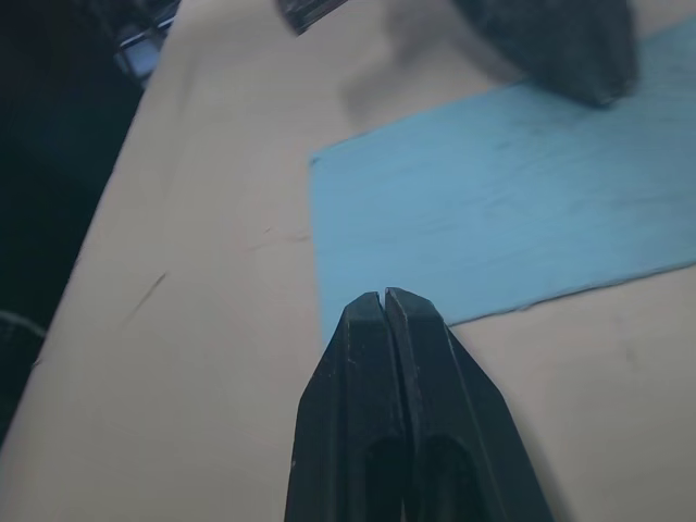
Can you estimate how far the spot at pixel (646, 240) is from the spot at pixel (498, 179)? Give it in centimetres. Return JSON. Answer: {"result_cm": 3.8}
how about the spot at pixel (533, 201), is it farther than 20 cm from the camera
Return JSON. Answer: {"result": false}
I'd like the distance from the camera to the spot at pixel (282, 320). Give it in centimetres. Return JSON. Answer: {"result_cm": 11.8}
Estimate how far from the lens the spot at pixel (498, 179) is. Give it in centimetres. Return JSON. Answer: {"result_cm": 11.4}
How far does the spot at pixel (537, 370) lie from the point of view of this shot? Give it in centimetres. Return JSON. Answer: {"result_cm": 8.7}
